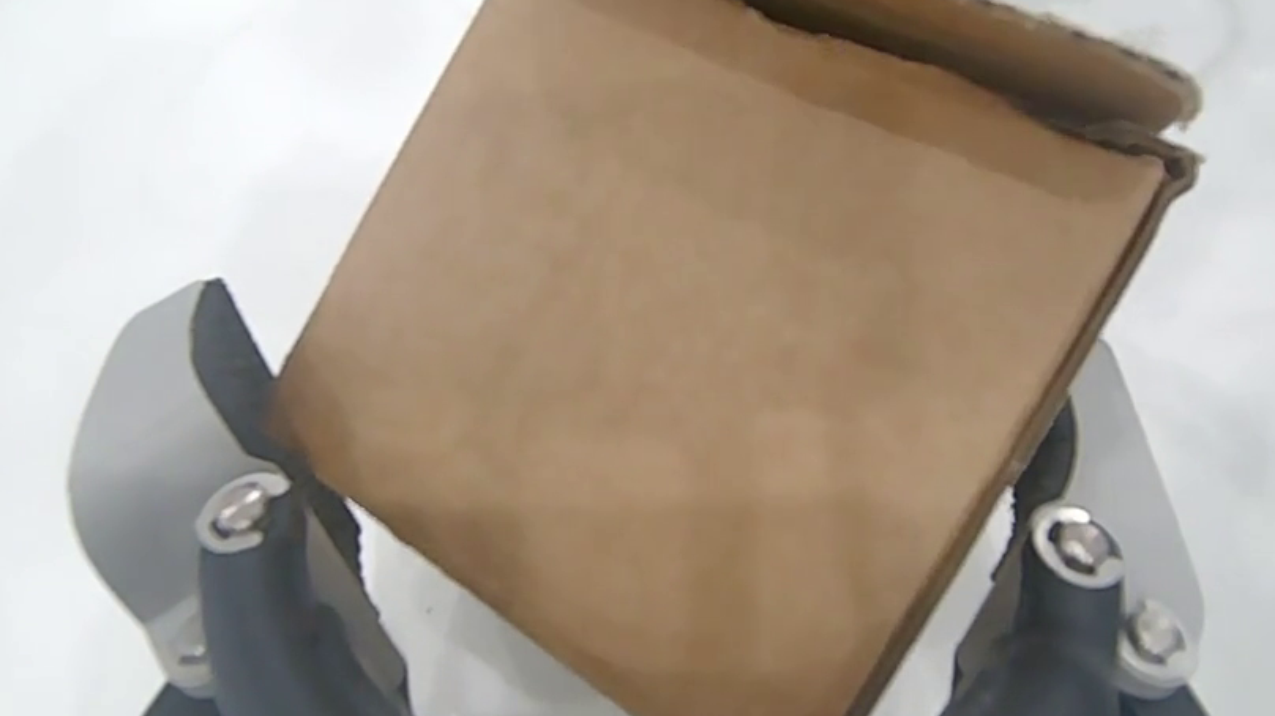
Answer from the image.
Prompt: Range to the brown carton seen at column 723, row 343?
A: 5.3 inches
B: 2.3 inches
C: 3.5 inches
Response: C

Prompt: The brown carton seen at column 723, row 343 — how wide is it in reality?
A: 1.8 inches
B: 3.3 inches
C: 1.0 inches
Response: B

